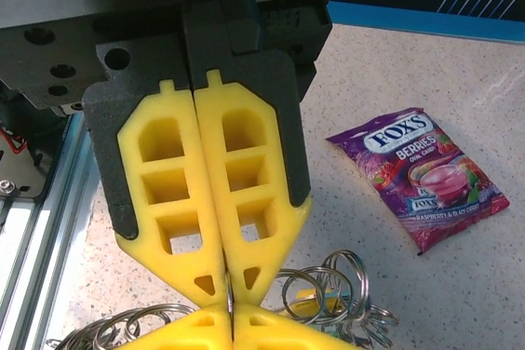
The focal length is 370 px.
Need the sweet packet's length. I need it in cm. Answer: 16.0 cm
